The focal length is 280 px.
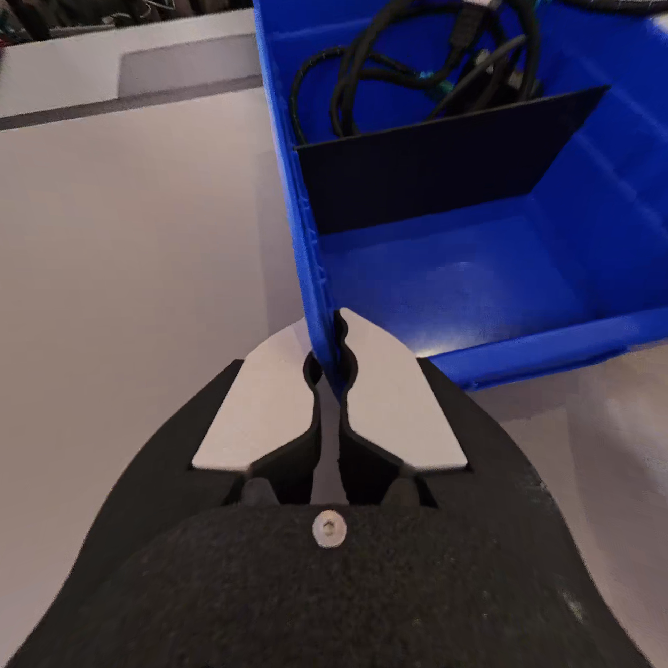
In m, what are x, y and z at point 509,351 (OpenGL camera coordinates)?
(0.083, -0.008, -0.133)

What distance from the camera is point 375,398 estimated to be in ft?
0.262

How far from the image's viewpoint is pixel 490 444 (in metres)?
0.067

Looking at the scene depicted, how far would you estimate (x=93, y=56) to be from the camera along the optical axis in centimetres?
36.0

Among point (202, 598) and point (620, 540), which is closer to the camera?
point (202, 598)

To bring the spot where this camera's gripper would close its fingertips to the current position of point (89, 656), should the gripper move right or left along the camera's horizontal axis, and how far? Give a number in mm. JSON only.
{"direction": "left", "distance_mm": 31}

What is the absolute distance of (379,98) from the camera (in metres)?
0.247

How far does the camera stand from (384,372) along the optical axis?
89 millimetres

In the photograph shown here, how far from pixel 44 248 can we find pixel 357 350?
320 millimetres

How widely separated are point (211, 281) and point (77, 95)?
0.328m

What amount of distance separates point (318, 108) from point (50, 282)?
27.6cm

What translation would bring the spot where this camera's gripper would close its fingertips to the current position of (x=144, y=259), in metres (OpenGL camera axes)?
(-0.163, 0.055, -0.101)

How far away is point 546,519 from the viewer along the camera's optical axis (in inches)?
2.12

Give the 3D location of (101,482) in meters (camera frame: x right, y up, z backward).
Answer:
(-0.151, -0.096, -0.182)

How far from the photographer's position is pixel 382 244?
0.745 feet

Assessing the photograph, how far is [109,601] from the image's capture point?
41 mm

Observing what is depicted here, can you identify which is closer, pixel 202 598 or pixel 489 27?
pixel 202 598

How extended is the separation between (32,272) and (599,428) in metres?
0.454

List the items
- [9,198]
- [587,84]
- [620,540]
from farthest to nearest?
[9,198], [587,84], [620,540]

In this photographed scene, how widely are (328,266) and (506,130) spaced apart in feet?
0.470

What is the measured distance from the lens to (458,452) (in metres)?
0.066

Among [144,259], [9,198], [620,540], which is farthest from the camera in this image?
[9,198]

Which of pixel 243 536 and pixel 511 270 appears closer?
pixel 243 536

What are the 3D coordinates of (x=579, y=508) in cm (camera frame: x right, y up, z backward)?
(14.7, -10.5, -16.8)

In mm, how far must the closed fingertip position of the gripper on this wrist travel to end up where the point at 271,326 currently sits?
88

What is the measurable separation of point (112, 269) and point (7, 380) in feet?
0.357

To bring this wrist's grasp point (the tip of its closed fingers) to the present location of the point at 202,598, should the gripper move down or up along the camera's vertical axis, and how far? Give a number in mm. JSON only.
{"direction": "down", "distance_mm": 49}
